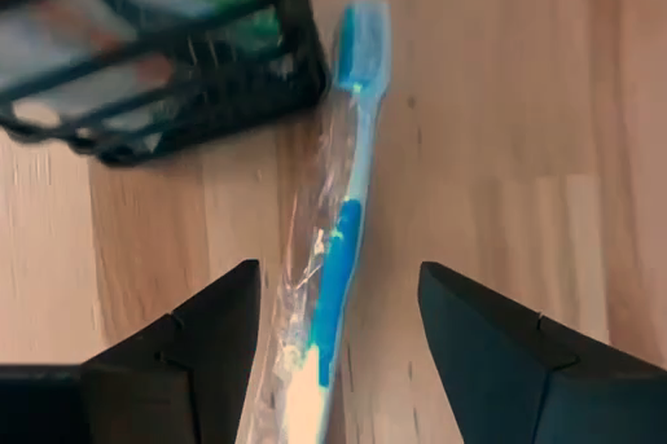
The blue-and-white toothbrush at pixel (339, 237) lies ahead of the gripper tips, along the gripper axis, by 2.9 cm.
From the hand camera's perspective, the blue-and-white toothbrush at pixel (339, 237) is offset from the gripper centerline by 0.2 cm up.
